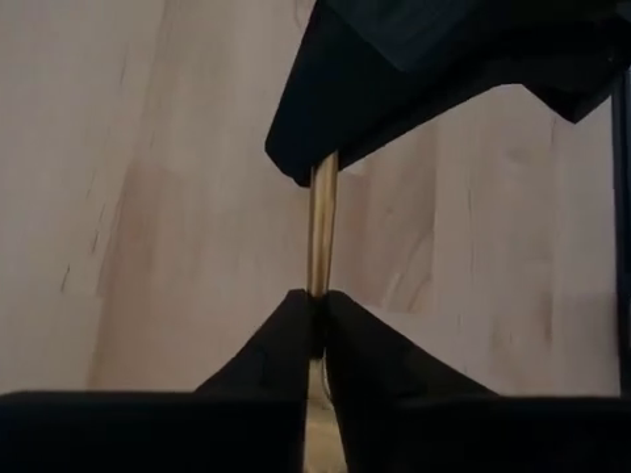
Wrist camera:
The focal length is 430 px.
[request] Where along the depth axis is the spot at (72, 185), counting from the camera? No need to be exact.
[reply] 21 centimeters
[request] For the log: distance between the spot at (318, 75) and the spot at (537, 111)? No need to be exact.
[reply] 29 centimeters
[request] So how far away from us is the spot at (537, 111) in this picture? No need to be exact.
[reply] 33 centimeters
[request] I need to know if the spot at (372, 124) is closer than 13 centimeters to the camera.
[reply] yes
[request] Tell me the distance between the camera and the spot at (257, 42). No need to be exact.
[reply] 26 centimeters
